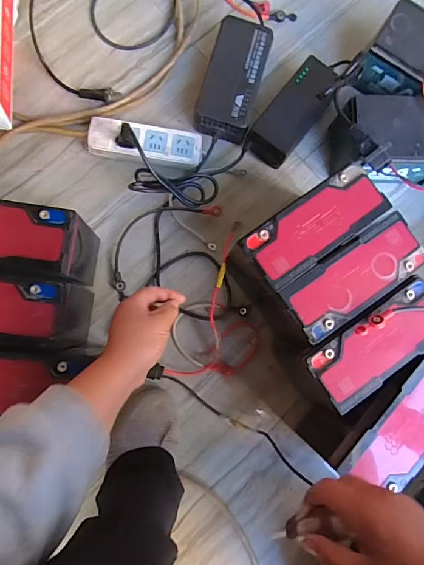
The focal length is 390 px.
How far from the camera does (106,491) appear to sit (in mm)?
504

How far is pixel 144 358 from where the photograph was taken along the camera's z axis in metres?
0.39

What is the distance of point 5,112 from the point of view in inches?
19.96

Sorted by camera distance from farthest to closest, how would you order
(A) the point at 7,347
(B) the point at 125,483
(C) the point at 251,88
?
(C) the point at 251,88 > (B) the point at 125,483 > (A) the point at 7,347

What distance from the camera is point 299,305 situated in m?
0.45

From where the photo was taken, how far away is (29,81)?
1.984 feet

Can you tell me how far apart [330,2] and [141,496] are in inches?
32.92

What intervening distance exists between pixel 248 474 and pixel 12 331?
392 millimetres

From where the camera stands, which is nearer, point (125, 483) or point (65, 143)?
point (125, 483)

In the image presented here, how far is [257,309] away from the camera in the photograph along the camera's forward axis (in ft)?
1.96

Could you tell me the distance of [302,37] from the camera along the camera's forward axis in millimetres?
660

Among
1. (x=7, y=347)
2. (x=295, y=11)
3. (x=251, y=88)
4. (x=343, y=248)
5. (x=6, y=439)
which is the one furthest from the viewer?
(x=295, y=11)

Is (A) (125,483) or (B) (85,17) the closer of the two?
(A) (125,483)

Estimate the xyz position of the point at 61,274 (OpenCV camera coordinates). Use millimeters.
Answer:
(-166, -8, 427)

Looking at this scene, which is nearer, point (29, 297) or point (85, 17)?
point (29, 297)

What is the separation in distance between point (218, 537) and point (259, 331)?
30.3cm

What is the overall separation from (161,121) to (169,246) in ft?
0.66

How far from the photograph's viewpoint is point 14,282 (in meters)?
0.42

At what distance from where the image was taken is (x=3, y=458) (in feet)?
0.89

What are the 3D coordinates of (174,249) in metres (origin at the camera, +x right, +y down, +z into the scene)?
(-0.059, -0.051, 0.611)

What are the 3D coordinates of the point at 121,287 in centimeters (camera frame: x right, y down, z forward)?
(-13.5, 0.8, 58.3)

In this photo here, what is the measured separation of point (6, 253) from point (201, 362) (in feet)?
1.00

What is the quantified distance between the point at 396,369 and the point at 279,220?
219 mm
